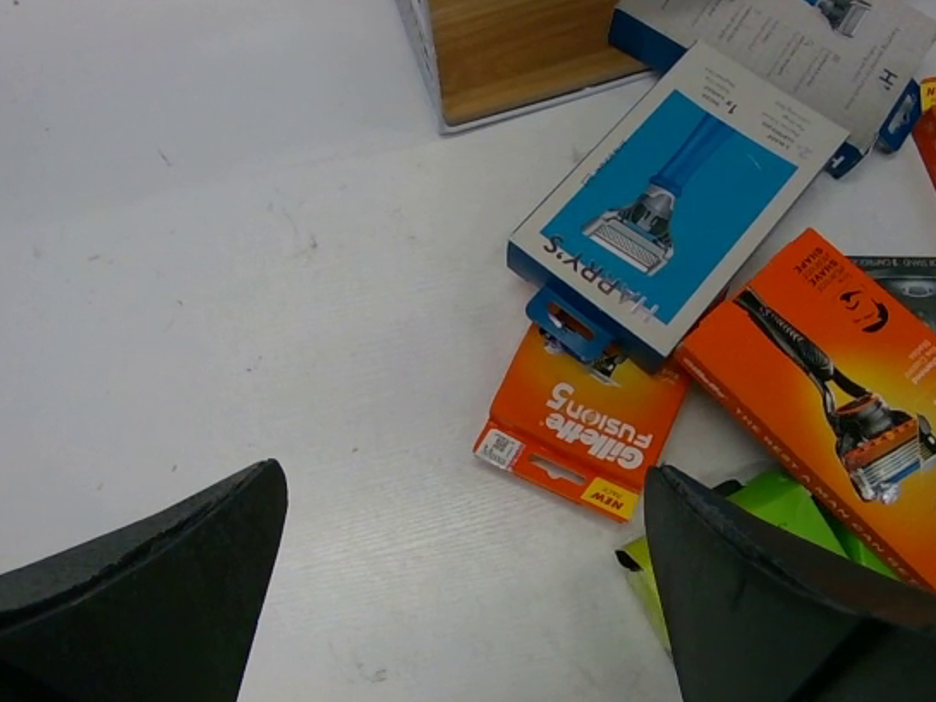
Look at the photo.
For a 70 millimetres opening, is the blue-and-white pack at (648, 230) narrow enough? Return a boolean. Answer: False
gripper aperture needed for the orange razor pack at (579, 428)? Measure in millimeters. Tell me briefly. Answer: Best guess: 98 millimetres.
